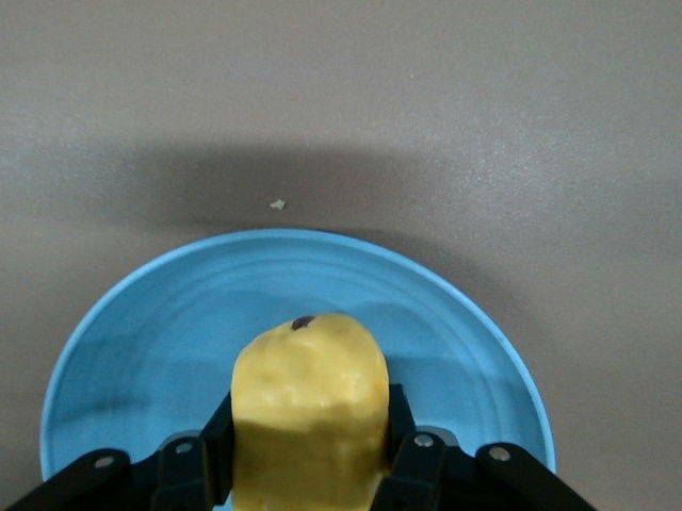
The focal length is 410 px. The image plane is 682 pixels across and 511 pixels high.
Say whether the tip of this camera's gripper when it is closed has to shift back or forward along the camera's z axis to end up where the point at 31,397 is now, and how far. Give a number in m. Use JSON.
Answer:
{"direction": "forward", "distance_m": 0.025}

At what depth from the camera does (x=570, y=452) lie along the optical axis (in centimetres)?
17.5

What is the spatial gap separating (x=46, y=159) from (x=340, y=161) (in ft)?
0.395

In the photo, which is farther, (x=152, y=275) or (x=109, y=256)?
(x=109, y=256)

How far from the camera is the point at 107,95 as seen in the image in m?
0.160

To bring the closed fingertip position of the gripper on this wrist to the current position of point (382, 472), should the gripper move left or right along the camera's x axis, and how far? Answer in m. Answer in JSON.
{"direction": "right", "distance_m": 0.023}

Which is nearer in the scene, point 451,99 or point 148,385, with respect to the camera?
point 451,99

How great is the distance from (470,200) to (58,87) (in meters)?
0.167

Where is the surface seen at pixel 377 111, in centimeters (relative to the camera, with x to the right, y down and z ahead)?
(1.3, -5.5, 15.5)

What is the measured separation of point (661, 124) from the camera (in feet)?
0.489

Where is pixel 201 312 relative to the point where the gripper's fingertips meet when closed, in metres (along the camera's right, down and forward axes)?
(-0.046, -0.037, 0.002)

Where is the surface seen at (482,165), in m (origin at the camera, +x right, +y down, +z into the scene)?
(0.052, -0.035, 0.156)

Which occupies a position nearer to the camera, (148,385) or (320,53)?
(320,53)

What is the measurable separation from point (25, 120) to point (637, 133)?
237mm

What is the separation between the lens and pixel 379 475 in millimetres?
126

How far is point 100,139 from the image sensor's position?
0.164m

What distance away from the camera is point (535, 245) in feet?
0.525

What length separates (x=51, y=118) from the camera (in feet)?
0.536

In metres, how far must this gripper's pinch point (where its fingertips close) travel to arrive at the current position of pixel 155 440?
0.077

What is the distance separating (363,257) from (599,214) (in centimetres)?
9.2

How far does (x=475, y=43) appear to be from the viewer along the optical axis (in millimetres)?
148

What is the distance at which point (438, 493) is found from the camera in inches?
3.57

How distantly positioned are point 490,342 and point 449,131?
81mm

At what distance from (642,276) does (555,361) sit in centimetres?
4.7

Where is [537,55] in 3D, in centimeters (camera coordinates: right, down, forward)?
(7.0, -7.3, 14.8)
